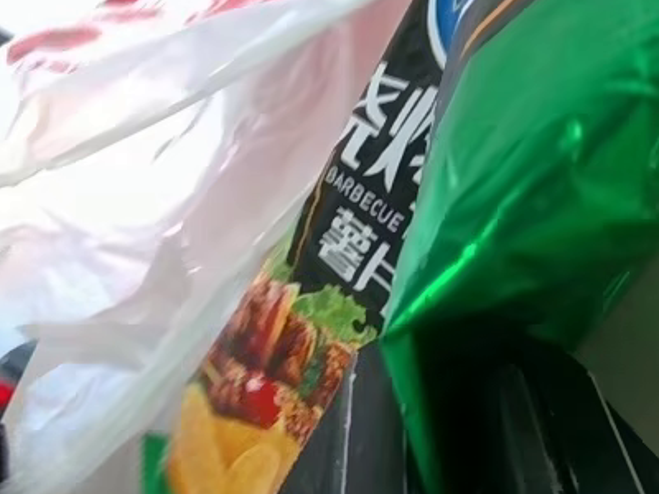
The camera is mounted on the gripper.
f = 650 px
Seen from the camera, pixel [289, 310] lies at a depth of 128 mm.
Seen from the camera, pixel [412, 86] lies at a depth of 120 mm.
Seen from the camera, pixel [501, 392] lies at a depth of 66 mm.
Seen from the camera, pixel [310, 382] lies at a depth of 118 mm.
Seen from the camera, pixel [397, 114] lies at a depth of 121 mm.
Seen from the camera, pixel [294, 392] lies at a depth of 121 mm.
